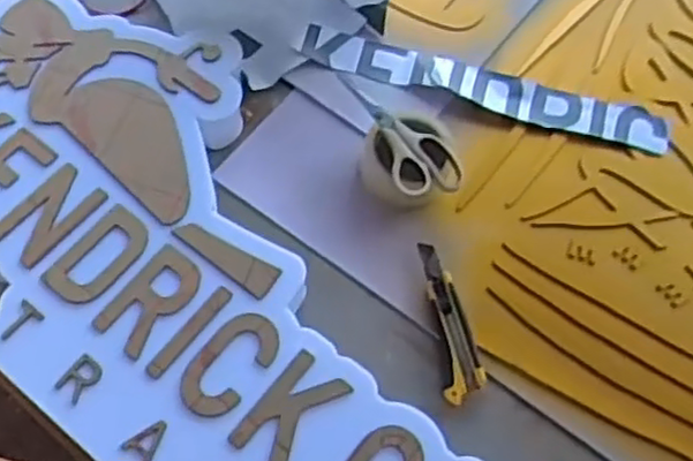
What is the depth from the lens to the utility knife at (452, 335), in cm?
82.5
